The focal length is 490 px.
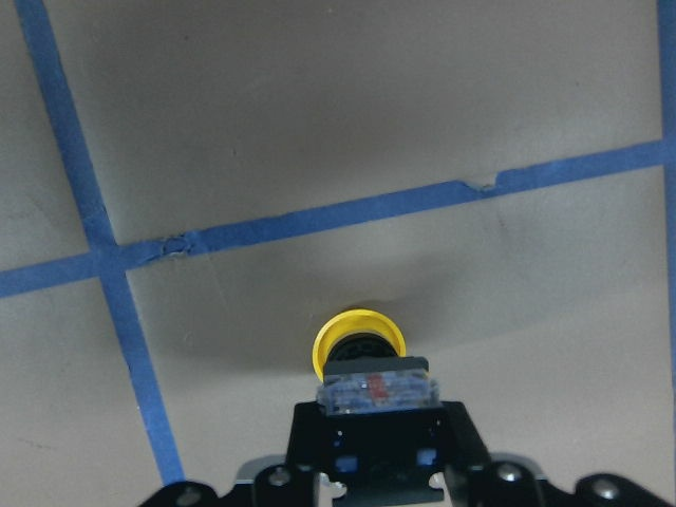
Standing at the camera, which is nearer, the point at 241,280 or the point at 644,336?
the point at 241,280

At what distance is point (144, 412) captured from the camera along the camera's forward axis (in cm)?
20.8

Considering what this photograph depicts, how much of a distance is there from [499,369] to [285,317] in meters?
0.098

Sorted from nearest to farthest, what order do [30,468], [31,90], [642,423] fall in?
[31,90]
[30,468]
[642,423]

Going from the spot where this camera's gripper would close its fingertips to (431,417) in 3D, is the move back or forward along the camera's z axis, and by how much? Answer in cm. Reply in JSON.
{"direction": "back", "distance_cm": 2.3}

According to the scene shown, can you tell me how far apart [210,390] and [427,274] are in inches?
4.10

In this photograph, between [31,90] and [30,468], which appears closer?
[31,90]

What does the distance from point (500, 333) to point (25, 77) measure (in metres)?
0.213

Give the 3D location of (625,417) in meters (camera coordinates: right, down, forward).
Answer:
(0.133, 0.076, 0.229)

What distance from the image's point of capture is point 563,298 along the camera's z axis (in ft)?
0.702

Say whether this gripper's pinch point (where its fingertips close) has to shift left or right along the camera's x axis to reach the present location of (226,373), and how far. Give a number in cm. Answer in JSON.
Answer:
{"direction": "left", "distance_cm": 6.1}

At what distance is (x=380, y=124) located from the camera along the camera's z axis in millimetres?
192

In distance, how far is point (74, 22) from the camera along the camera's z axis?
0.175 m

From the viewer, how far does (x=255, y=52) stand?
18.3 centimetres

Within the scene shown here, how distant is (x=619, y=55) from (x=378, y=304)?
5.48 inches

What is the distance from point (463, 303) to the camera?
0.210 metres

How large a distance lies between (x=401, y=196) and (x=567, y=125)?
0.073 metres

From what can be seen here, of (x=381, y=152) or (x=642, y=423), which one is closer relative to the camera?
(x=381, y=152)

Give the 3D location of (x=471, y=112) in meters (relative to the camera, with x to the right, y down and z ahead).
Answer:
(0.052, -0.057, 0.195)

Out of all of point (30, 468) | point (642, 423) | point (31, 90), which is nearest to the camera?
point (31, 90)

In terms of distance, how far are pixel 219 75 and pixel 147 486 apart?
0.176 m

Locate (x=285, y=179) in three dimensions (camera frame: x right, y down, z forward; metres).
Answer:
(-0.022, -0.030, 0.193)

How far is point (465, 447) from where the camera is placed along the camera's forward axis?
4.99 inches

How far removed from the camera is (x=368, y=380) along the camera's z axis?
0.150 meters

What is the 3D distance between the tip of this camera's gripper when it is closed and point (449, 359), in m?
0.066

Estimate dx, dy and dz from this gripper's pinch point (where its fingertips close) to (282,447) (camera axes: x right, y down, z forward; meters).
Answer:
(-0.038, 0.027, 0.056)

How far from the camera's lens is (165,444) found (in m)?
0.211
